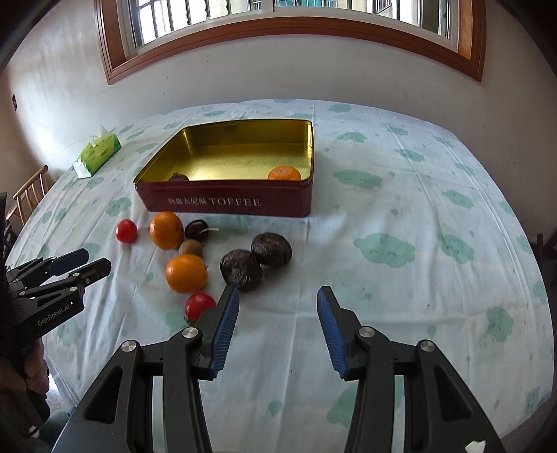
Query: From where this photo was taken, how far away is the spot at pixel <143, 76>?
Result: 57.7cm from the camera.
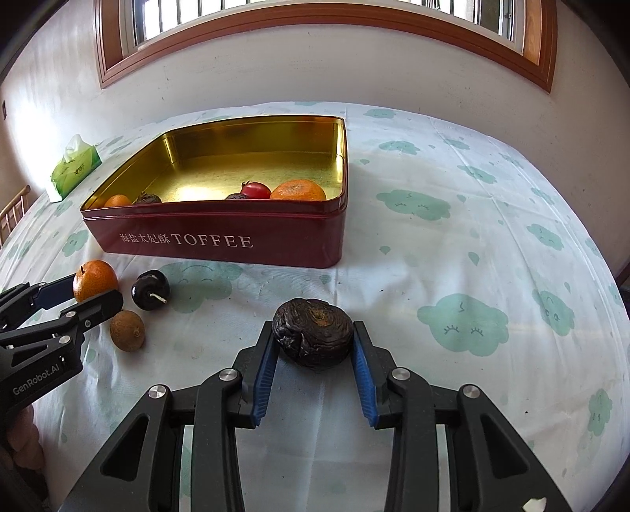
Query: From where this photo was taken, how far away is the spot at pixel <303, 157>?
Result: 26.0cm from the camera.
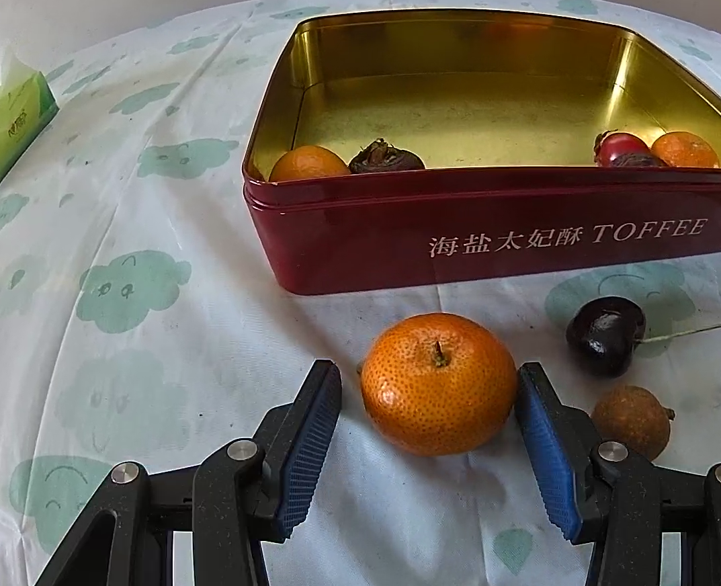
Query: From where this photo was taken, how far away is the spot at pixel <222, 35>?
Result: 36.1cm from the camera.
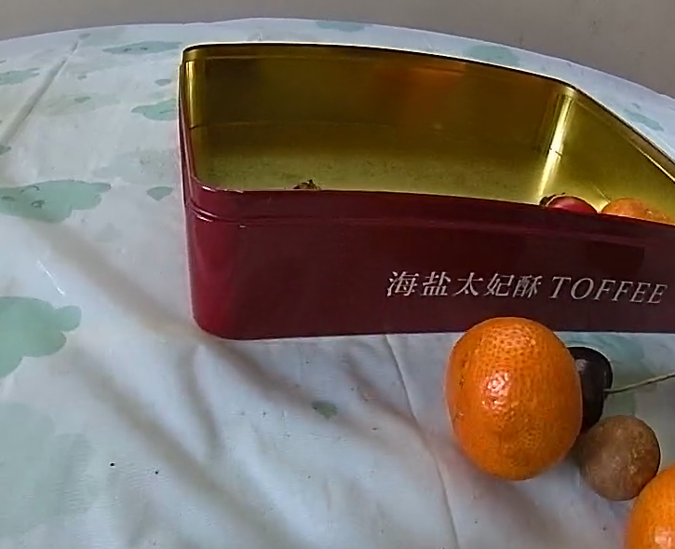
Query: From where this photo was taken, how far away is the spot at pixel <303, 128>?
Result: 32.0cm from the camera.
